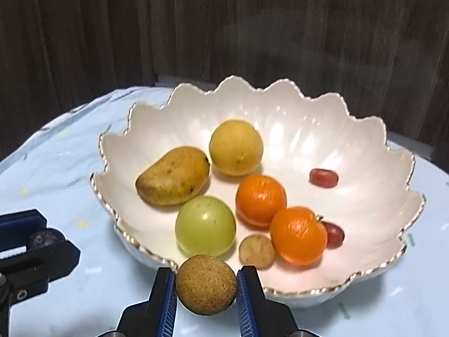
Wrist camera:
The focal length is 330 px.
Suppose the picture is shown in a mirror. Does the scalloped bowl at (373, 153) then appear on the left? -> yes
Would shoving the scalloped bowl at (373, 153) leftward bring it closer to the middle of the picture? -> yes
